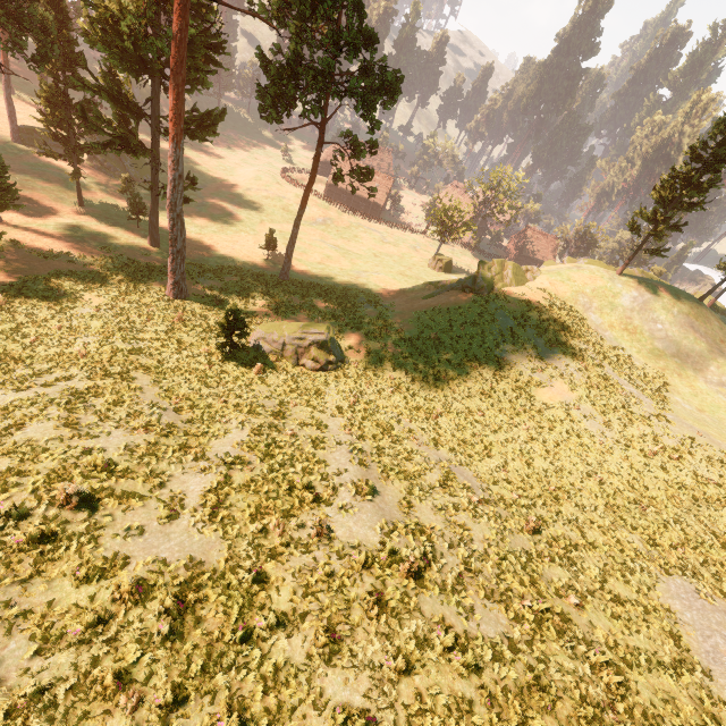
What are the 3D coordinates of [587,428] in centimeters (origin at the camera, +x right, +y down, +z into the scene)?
(1393, 406, 2258)

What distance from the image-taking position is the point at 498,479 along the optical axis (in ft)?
59.1

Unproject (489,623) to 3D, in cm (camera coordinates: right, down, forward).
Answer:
(336, 692, 965)

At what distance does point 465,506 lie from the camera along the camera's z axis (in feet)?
47.7

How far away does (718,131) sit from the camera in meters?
30.1

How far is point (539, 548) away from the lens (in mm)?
14023

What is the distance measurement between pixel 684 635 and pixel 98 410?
883 inches

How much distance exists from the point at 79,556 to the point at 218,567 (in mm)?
3169

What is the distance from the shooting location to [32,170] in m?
40.0

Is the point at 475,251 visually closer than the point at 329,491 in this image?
No

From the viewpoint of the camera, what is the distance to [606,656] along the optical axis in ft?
31.5

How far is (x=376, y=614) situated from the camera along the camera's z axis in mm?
8836

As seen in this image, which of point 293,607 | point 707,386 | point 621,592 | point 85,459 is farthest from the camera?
point 707,386

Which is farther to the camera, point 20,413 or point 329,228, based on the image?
point 329,228

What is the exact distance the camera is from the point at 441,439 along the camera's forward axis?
20062mm

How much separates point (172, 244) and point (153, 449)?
707 inches

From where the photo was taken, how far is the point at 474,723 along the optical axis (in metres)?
7.27

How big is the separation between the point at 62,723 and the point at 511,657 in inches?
354

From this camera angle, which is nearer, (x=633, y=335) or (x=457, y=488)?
(x=457, y=488)

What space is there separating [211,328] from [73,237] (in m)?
18.1

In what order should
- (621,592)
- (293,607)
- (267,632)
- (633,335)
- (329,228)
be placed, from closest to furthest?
1. (267,632)
2. (293,607)
3. (621,592)
4. (633,335)
5. (329,228)

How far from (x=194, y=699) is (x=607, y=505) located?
1869 centimetres

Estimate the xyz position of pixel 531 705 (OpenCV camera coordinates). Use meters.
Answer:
(3.69, 7.50, 7.96)
